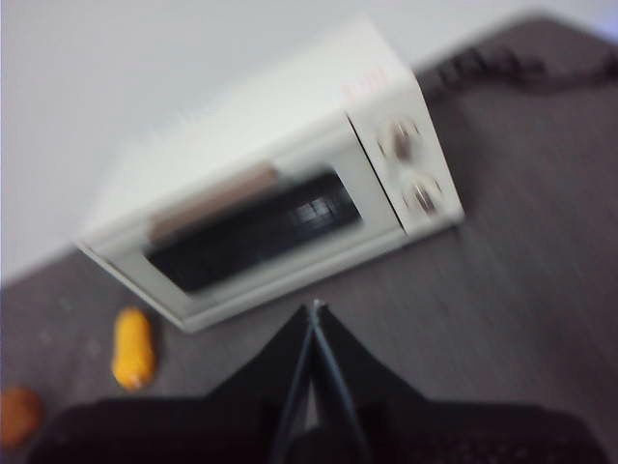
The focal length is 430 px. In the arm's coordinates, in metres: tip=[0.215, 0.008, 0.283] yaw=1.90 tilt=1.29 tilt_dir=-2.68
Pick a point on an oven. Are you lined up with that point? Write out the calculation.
Oven: at (271, 203)
Where the gripper would land if lowered vertically: below the picture
Gap right in the picture ≈ -0.101 m
Gap up in the picture ≈ 0.262 m
Picture right, in the arm's axes = (cos(yaw), sin(yaw)) = (cos(1.90), sin(1.90)) = (-0.323, 0.946)
Picture up, in the arm's axes = (-sin(yaw), cos(yaw)) = (-0.946, -0.323)
Move = gap right × picture right + gap up × picture up = -0.101 × (-0.323, 0.946) + 0.262 × (-0.946, -0.323) = (-0.215, -0.180) m
Target = tip + move = (0.215, 0.008) + (-0.215, -0.180) = (0.000, -0.172) m
Distance to move = √((-0.215)² + (-0.180)²) = 0.280 m
Lined up (within 0.02 m)? 0.280 ≥ 0.02, so no
